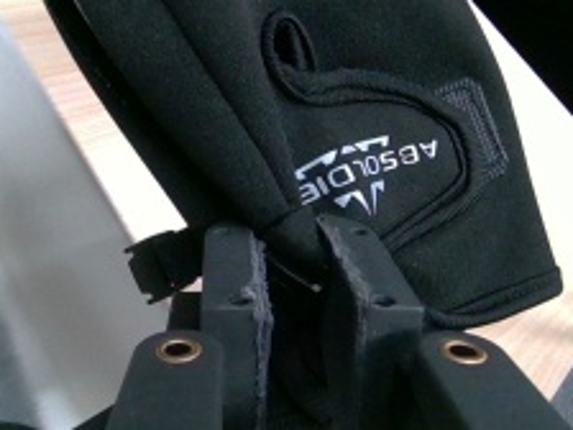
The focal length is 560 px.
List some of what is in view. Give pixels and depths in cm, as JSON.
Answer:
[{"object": "black glove", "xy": [310, 75], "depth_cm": 12.0}]

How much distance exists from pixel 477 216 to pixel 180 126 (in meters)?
0.083

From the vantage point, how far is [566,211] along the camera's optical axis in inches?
19.24

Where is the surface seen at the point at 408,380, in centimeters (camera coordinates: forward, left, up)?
(7.7, -1.6, -2.3)

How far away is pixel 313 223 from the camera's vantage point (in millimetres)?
99

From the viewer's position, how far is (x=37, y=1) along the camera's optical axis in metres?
0.314

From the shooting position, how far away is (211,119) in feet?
0.310

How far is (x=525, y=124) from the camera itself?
0.529m

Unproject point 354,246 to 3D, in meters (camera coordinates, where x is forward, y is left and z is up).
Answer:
(0.094, -0.011, -0.005)

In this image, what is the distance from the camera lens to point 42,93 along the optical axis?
0.172 m

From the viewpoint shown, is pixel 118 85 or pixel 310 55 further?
pixel 310 55

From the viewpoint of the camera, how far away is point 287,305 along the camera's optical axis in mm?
102

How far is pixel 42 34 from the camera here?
304 mm

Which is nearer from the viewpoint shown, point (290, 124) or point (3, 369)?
point (290, 124)

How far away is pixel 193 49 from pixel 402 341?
0.059m

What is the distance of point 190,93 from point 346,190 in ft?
0.134

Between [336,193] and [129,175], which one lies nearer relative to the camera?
[336,193]

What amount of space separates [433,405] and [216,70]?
0.063 meters
